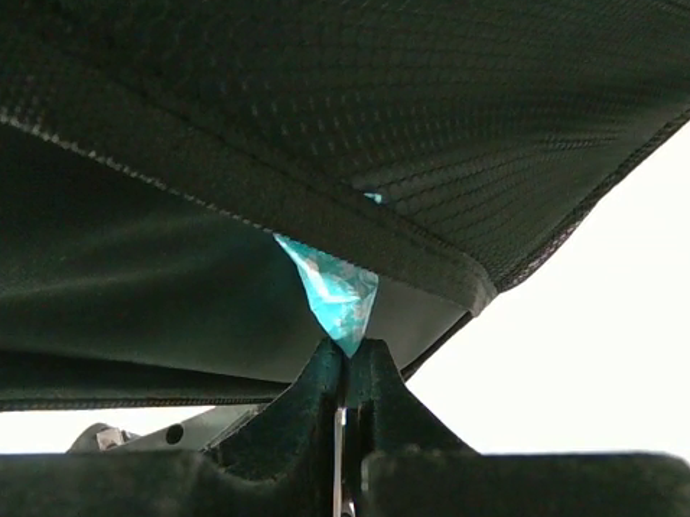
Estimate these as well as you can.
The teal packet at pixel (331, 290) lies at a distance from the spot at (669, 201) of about 44.0cm.
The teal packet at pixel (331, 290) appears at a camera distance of 12.9cm.
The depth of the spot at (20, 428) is 53.7cm.
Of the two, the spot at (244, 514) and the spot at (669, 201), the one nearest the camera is the spot at (244, 514).
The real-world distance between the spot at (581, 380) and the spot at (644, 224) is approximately 17.0cm.
